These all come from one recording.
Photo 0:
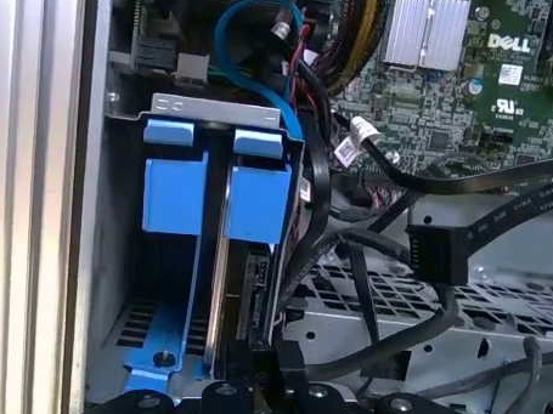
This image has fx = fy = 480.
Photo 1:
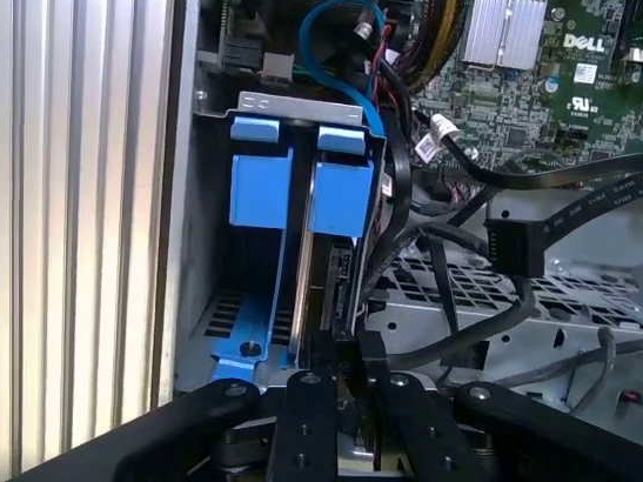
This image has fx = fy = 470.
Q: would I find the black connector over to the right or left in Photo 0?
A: Right
